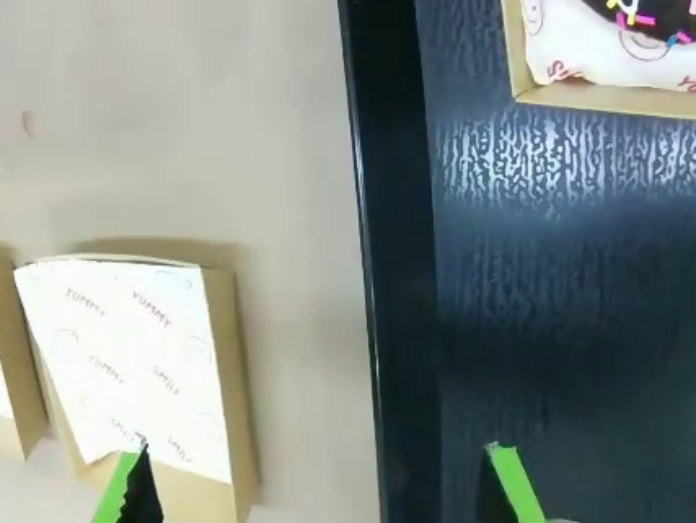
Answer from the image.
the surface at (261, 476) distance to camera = 29.5 cm
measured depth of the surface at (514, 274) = 21.0 cm
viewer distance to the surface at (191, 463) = 31.4 cm
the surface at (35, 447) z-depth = 35.7 cm
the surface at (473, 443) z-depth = 23.2 cm
